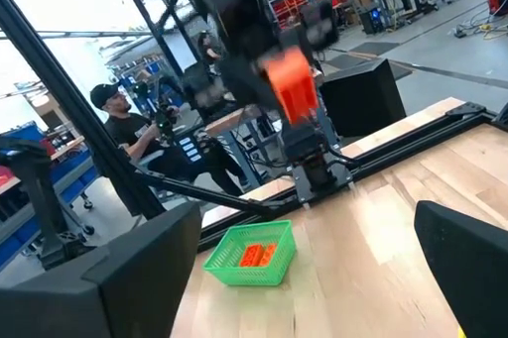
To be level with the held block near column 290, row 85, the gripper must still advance 19.8cm.
